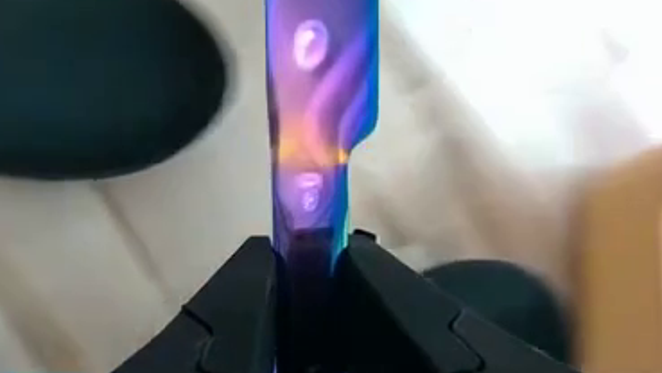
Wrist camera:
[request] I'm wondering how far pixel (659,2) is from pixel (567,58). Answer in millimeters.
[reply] 69 mm.
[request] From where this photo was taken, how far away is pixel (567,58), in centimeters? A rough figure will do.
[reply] 27 cm.
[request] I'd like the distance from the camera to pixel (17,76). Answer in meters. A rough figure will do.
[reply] 0.17 m.
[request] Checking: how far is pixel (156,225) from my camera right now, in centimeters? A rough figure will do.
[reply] 19 cm.
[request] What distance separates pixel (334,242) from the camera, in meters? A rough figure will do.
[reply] 0.09 m.
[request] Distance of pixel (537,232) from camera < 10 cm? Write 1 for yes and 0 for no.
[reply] 0
